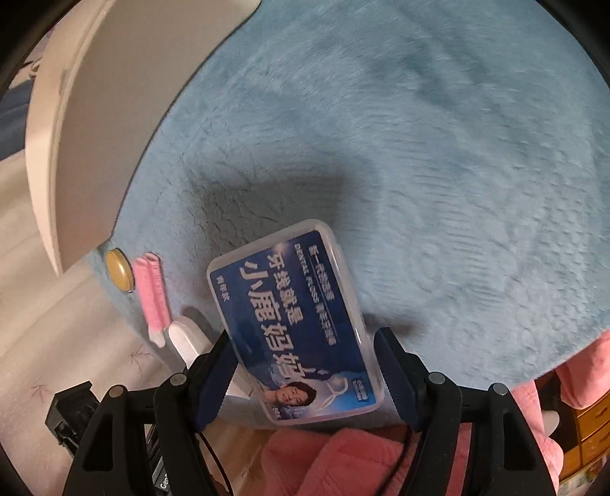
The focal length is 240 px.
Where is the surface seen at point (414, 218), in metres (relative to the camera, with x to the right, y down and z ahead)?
(0.040, -0.019, 0.080)

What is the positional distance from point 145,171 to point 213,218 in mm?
65

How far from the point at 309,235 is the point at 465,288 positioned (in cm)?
6.9

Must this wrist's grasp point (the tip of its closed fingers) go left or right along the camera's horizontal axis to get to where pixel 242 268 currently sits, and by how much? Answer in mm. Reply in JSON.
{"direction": "left", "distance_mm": 27}

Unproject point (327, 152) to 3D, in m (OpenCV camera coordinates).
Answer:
(0.007, -0.043, 0.080)

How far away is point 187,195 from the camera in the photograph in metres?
0.112

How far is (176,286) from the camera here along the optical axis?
0.155 m

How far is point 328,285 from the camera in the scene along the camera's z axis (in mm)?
86

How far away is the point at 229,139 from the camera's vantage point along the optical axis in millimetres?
89

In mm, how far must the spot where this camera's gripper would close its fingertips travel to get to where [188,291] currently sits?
91

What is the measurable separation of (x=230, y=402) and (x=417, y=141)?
28.9cm

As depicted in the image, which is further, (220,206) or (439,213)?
(220,206)

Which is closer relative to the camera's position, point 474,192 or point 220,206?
point 474,192

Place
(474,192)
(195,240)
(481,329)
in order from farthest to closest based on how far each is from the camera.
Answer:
(195,240) → (481,329) → (474,192)

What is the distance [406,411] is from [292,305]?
6.0 cm

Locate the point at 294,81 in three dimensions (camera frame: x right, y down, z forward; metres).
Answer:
(-0.005, -0.072, 0.069)

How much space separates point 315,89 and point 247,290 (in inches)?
3.27

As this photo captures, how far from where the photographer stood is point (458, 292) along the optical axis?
8.6 centimetres

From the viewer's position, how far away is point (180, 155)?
0.101m

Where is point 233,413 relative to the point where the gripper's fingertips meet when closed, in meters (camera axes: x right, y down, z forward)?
(-0.098, 0.149, 0.125)

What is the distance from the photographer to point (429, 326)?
0.321ft

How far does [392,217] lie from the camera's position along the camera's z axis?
0.083 metres

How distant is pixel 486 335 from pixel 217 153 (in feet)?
0.515

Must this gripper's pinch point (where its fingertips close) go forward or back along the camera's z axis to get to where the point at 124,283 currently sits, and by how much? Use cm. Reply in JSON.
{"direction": "forward", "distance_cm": 5.0}

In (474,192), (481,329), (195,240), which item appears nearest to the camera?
(474,192)

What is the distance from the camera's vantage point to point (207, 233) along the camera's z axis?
119 mm

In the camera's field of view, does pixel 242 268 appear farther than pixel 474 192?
Yes
